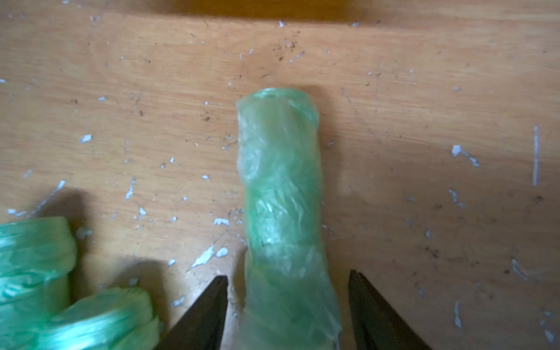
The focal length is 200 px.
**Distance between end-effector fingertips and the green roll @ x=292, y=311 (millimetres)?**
26

